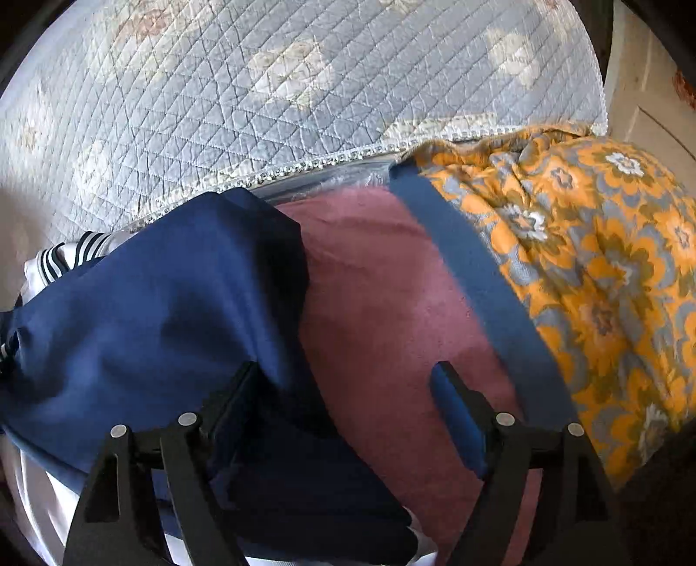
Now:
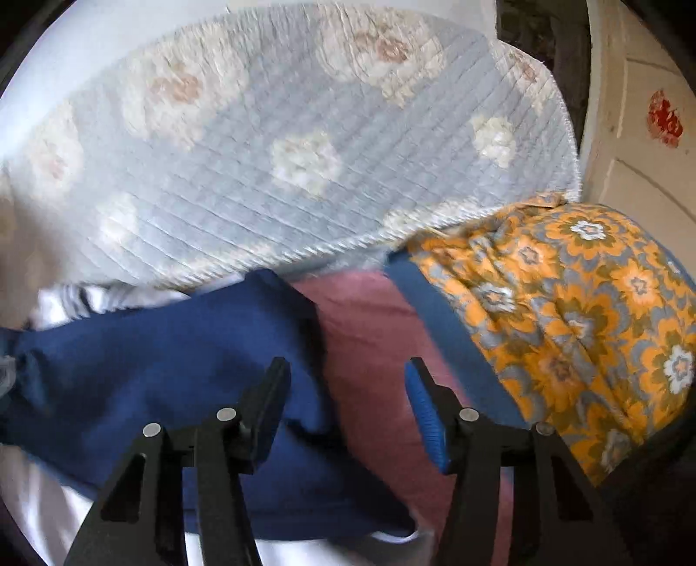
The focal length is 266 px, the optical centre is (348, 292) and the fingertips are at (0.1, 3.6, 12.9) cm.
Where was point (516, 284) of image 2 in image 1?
[550, 208]
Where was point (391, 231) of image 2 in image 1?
[395, 143]
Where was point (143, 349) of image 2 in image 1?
[103, 303]
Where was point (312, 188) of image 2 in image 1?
[300, 99]
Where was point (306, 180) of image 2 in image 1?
[292, 90]
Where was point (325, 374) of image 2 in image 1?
[309, 314]
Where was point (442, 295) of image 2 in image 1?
[461, 215]
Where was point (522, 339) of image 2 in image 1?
[559, 277]
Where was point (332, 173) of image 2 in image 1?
[322, 82]
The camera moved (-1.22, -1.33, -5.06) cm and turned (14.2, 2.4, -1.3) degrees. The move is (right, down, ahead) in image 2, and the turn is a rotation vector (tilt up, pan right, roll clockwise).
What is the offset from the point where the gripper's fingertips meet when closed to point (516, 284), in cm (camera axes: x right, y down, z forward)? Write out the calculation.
Match in image 1: (550, 208)
Lens distortion: too large to triangulate
Estimated depth ≈ 23.1 cm
Right of the camera ≈ 17.1 cm
Down from the camera ≈ -0.9 cm
Offset = (right, down, depth) − fingertips = (17.1, -0.9, 23.1) − (0.1, 3.6, 12.9) = (17.0, -4.5, 10.2) cm
Would the fingertips close on that exact spot? no
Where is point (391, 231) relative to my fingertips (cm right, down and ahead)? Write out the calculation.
Match in image 1: (395, 143)
Lens distortion: too large to triangulate
Estimated depth ≈ 33.2 cm
Right of the camera ≈ 5.5 cm
Down from the camera ≈ -7.8 cm
Offset = (right, down, depth) − fingertips = (5.5, -7.8, 33.2) − (0.1, 3.6, 12.9) = (5.4, -11.4, 20.3) cm
Would the fingertips close on that exact spot? no
